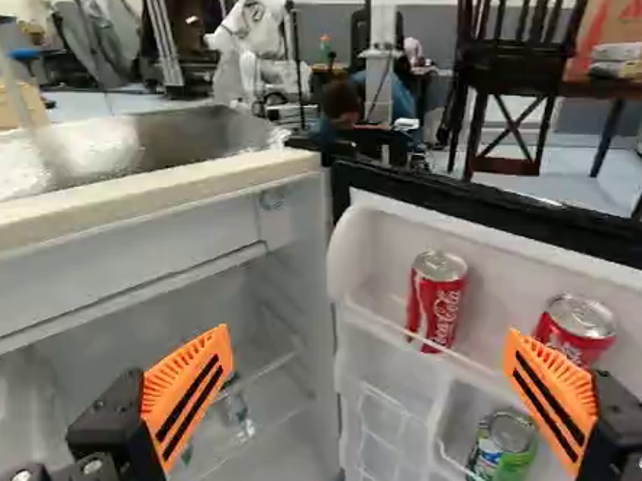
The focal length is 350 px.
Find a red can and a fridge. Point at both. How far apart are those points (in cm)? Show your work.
Red can: at (439, 273), depth ≈ 33.7 cm
Fridge: at (34, 297), depth ≈ 33.3 cm
Gap in the image plane ≈ 39.8 cm
Depth gap = 33.7 - 33.3 = 0.4 cm
Total distance = √(gap in the image plane² + depth gap²) = √(39.8² + 0.4²) = 39.8 cm
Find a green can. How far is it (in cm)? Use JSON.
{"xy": [505, 449], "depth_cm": 37.5}
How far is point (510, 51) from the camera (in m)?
1.69
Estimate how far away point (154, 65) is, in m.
5.79
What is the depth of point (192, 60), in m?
5.19
